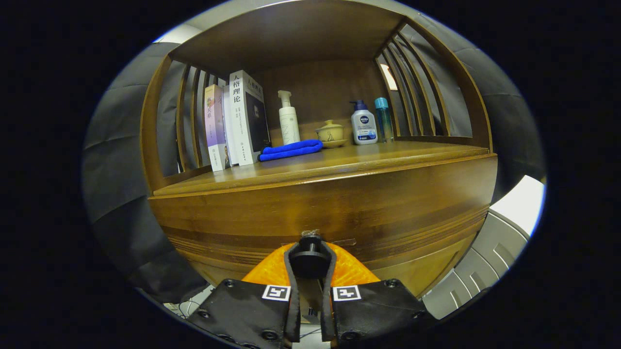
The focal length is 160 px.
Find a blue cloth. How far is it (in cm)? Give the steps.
Position in the image: (304, 147)
Edges: (259, 155), (322, 144)
Size in pixels = √((322 − 259)² + (155 − 144)²) = 64 px
True size ≈ 13.5 cm
Depth = focal length × true size / size in pixels = 160 × 13.5 / 64 = 33.8 cm
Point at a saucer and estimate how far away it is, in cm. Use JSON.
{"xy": [328, 144], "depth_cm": 38.2}
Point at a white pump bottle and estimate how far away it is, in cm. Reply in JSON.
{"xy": [289, 130], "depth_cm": 36.5}
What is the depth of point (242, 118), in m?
0.29
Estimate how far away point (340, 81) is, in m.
0.41
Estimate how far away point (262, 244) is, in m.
0.15
